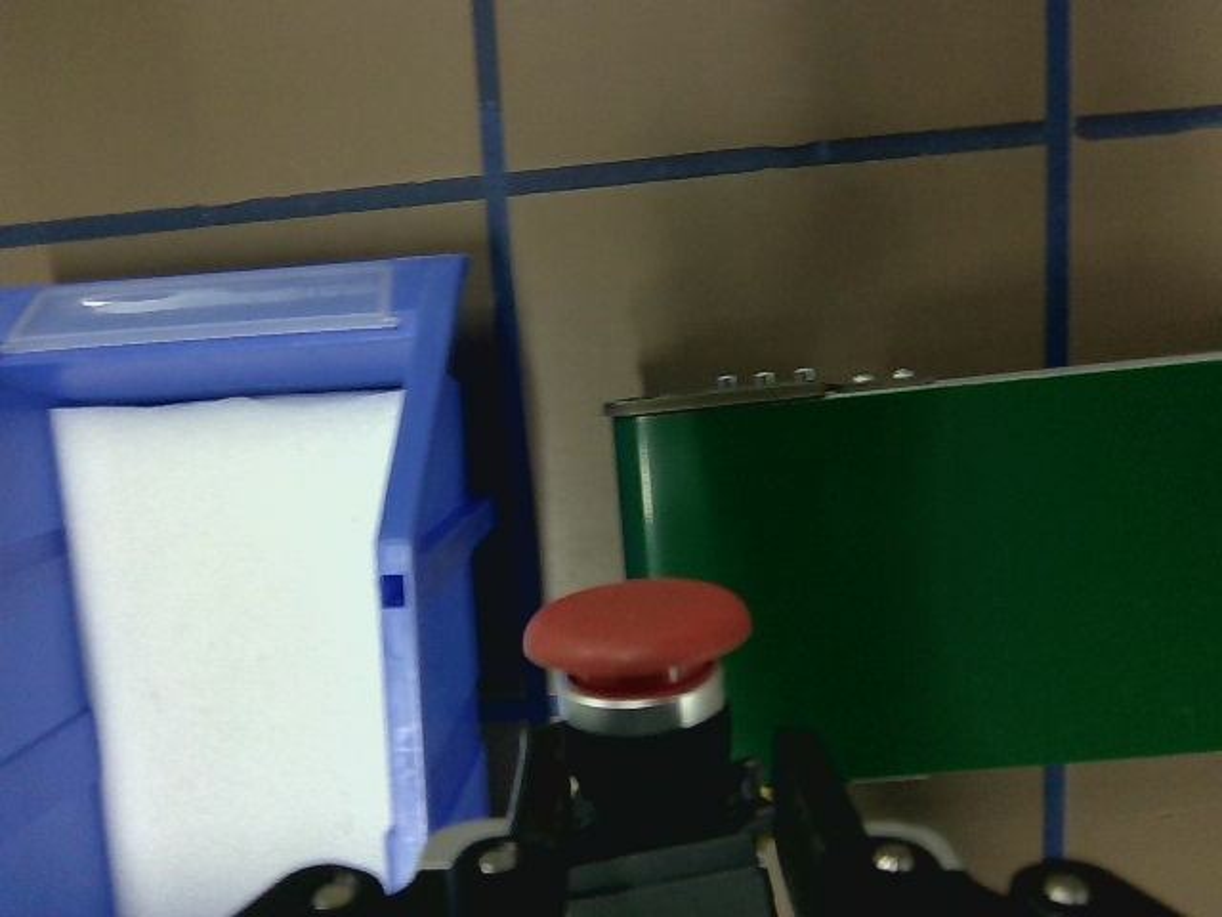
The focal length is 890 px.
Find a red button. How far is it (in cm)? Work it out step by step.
Location: (638, 639)
Edges: (526, 637), (747, 637)
Span in pixels = 747 - 526 = 221 px
Real span: about 3.9 cm
Depth = focal length * real span / span in pixels = 890 * 3.9 / 221 = 15.7 cm
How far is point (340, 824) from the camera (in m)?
0.398
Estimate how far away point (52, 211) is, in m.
0.399
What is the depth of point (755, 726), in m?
0.344
